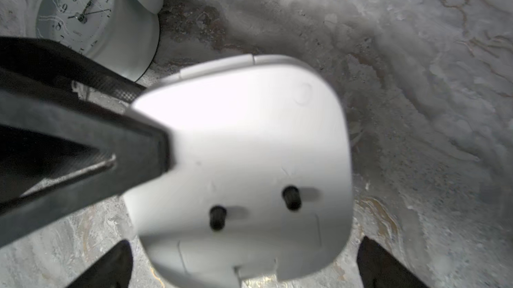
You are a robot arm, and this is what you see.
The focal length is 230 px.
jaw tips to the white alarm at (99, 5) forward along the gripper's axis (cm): 17.7
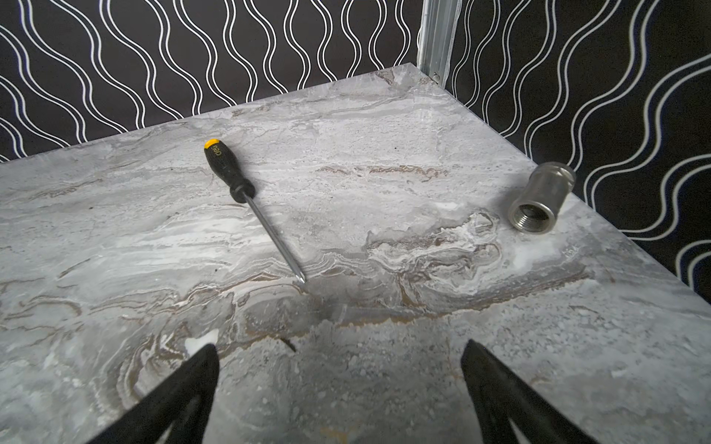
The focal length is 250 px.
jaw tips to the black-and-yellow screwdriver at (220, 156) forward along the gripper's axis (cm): 18.6
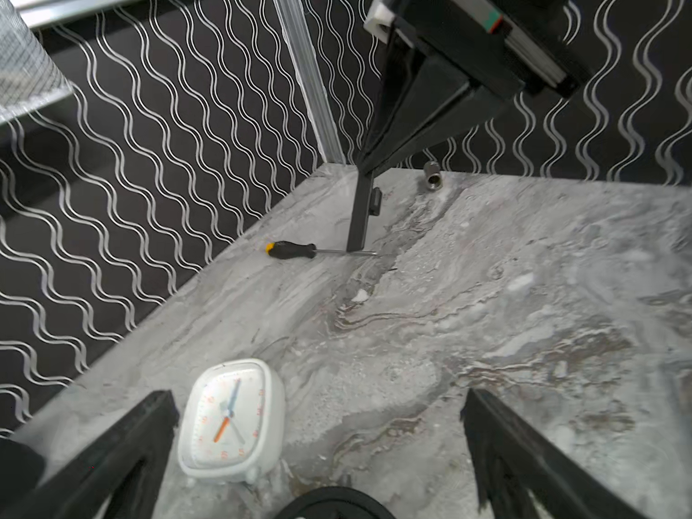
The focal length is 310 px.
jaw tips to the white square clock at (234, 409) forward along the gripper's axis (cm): 12.4
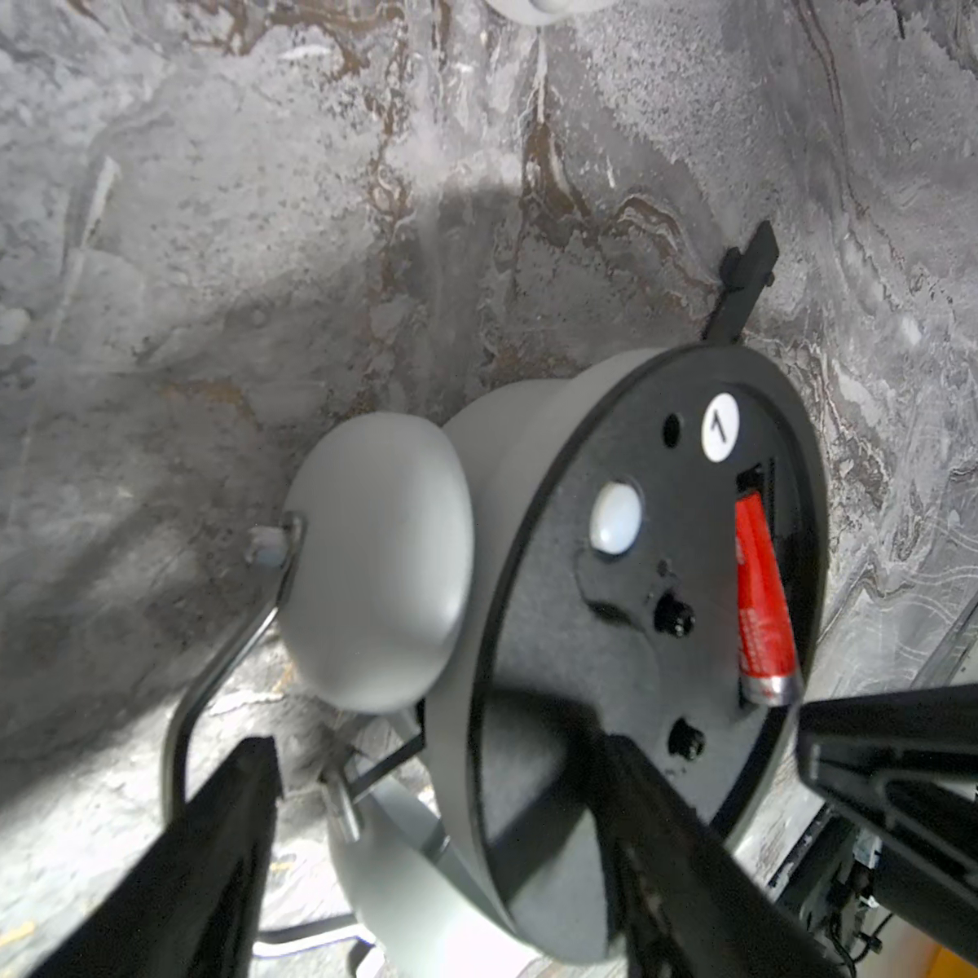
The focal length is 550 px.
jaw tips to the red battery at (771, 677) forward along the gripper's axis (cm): 2.4
